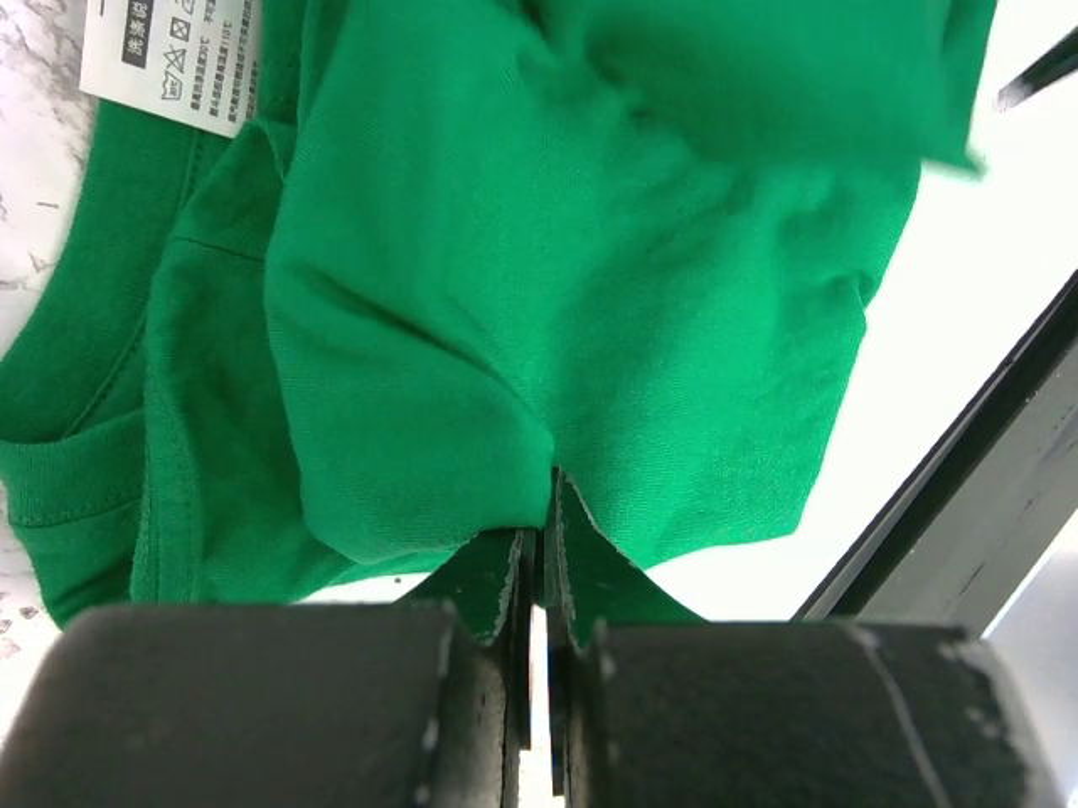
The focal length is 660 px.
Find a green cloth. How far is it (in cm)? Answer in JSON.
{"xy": [502, 243], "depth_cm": 13.4}
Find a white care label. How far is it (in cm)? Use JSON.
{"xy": [177, 59], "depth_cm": 12.8}
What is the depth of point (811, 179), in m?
0.18
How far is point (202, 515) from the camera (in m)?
0.13
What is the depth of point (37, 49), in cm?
12.0
